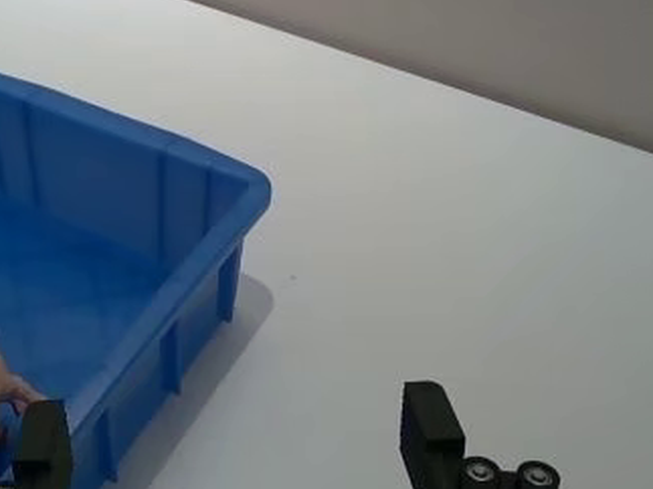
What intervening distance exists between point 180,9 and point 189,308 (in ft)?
1.112

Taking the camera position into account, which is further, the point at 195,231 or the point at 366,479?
the point at 195,231

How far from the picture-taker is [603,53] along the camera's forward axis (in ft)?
1.666

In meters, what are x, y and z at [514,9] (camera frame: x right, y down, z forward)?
(0.116, -0.148, 0.512)

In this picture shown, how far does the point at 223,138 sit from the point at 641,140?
265 mm

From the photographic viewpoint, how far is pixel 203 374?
13.53 inches

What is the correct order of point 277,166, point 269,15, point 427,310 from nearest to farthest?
point 427,310, point 277,166, point 269,15

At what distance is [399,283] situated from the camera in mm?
403

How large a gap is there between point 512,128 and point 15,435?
1.173ft

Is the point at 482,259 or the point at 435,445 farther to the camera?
the point at 482,259

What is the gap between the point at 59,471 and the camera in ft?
0.508

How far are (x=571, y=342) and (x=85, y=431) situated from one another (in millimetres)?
240

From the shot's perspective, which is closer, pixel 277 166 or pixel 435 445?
pixel 435 445

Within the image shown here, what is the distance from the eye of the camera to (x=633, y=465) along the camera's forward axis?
1.140ft

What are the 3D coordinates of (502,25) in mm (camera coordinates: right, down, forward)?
(110, -140, 521)

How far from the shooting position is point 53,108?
35.2 cm

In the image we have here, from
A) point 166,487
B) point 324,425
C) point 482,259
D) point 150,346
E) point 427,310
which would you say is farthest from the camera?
point 482,259

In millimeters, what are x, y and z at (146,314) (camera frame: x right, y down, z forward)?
(-63, 24, 273)

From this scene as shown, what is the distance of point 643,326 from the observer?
40.7 centimetres

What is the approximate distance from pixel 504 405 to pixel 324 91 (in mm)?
248

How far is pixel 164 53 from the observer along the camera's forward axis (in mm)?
532

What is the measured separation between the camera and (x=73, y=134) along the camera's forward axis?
355 mm

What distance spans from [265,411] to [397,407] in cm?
5.7
